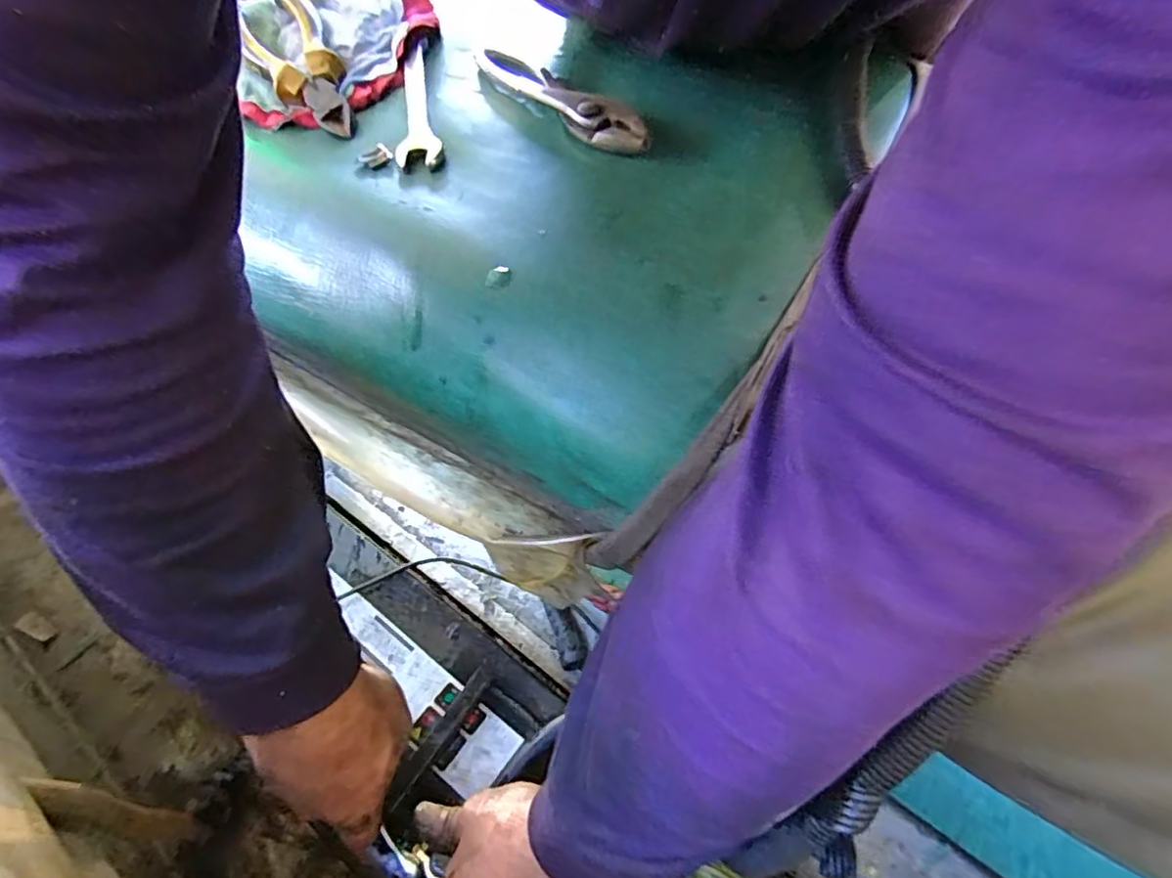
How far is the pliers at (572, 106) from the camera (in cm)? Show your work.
Opposite edges: (474, 57), (650, 145)
True span across the view ≈ 11.6 cm
Span in the image = √((650 − 474)² + (145 − 57)²) = 197 px
Focal length ≈ 610 px
Distance = focal length × true span / span in the image = 610 × 11.6 / 197 = 35.9 cm
